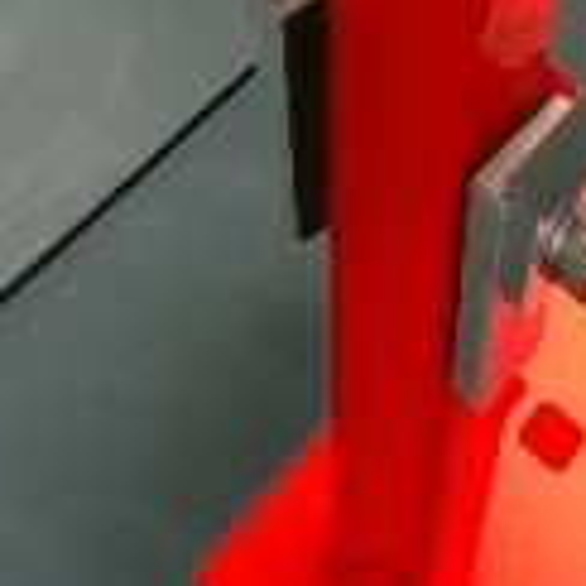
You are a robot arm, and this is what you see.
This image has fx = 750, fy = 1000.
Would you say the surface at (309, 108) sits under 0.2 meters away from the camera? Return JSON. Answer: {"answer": true}
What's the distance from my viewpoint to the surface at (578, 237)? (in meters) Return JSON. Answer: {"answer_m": 0.111}
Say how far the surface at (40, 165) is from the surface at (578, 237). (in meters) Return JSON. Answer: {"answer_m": 0.326}
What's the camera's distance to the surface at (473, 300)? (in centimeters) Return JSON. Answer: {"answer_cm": 12.8}
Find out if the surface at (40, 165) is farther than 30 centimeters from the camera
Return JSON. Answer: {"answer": true}
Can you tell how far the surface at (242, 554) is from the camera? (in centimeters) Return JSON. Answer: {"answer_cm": 23.2}
